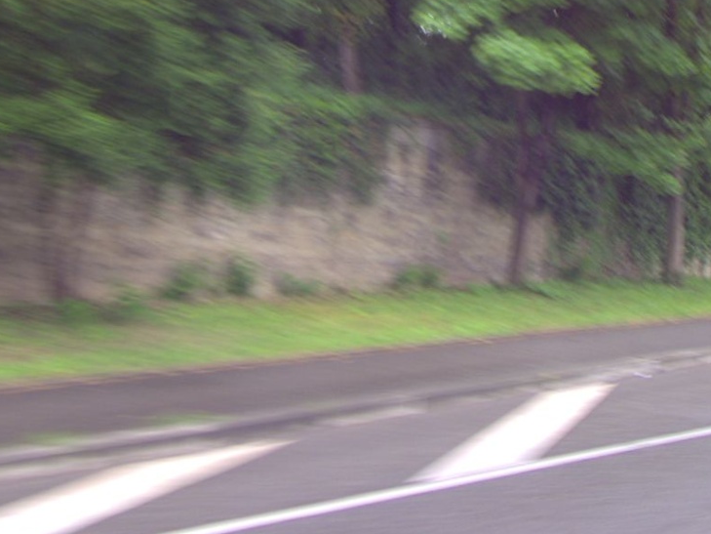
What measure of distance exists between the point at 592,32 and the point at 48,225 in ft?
31.2

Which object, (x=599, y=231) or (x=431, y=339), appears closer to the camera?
(x=431, y=339)

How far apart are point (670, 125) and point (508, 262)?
5.59 metres

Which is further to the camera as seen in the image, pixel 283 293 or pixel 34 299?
pixel 283 293

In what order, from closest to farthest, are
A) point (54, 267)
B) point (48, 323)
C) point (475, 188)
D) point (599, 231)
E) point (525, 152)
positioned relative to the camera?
point (48, 323) < point (54, 267) < point (525, 152) < point (475, 188) < point (599, 231)

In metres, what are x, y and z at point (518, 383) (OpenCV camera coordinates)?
(1.64, 1.12, 9.80)

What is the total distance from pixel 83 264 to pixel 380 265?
20.9ft

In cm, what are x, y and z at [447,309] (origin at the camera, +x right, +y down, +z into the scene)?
(148, 66, 1567)

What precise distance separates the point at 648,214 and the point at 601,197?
269cm

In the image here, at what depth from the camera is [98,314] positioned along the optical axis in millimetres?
12983

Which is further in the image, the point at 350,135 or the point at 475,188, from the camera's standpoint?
the point at 475,188

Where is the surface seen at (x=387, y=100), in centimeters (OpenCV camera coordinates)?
(65, -319, 1916)

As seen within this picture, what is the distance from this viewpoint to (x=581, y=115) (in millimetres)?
25883

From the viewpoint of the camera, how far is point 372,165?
18.4 m

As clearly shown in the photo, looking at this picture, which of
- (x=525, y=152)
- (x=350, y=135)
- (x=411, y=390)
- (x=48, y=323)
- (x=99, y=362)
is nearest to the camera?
(x=411, y=390)

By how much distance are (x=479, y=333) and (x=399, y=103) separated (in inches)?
281

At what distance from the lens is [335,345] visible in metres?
11.8

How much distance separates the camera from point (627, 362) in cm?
1121

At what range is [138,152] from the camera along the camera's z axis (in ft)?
34.6

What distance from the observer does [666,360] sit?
467 inches

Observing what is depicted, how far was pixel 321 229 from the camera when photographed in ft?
58.5

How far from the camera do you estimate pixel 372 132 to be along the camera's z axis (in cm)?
1848

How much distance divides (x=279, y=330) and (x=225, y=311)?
65.0 inches
